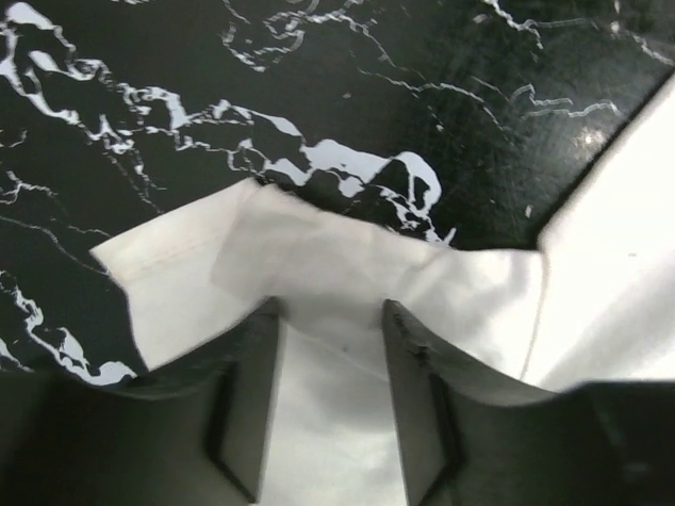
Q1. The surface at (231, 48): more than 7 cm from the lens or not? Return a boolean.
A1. True

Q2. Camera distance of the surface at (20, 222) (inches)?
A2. 8.3 in

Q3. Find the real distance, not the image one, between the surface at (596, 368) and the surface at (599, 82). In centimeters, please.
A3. 8.6 cm

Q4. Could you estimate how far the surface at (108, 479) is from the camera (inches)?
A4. 1.7 in

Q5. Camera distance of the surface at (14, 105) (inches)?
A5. 7.6 in

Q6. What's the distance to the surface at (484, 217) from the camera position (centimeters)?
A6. 13.6 cm

